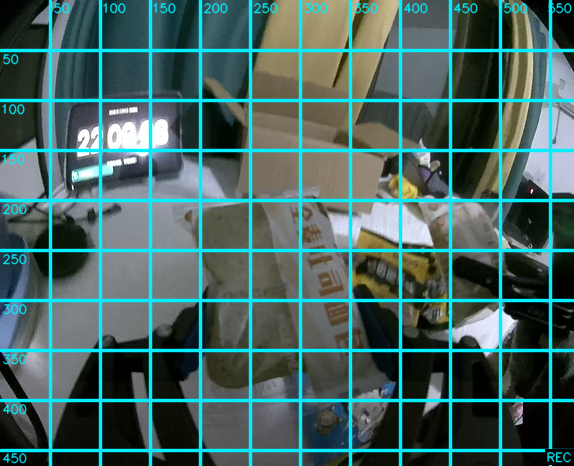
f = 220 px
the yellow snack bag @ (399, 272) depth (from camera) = 234 mm.
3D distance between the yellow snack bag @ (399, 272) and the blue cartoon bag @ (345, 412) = 170 mm.
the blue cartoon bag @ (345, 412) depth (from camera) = 117 mm.
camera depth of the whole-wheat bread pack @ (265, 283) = 98 mm.
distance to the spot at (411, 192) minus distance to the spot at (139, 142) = 170 mm.
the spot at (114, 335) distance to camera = 139 mm.
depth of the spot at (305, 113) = 515 mm.
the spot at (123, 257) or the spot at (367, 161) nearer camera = The spot at (123, 257).
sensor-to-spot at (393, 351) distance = 64 mm.
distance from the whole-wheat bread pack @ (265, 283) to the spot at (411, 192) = 525 mm.
